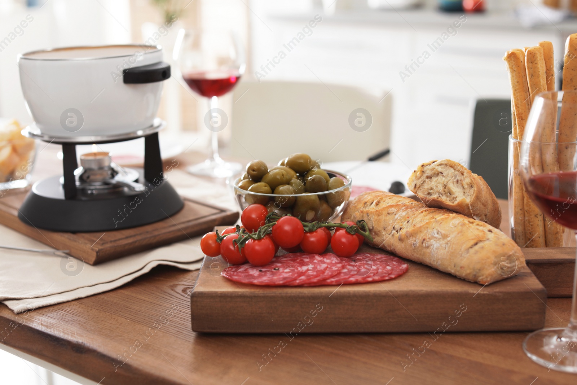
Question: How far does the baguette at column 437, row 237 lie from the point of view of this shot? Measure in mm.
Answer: Approx. 852 mm

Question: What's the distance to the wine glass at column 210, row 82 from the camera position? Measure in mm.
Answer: Approx. 1391 mm

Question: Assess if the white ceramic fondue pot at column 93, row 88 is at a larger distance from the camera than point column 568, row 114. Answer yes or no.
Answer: Yes

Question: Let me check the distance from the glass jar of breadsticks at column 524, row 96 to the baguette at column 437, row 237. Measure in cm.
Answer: Approx. 17.6 cm

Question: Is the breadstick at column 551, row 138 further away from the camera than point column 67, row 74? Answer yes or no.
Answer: No

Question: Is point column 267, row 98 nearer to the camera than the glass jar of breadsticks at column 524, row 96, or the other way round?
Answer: The glass jar of breadsticks at column 524, row 96

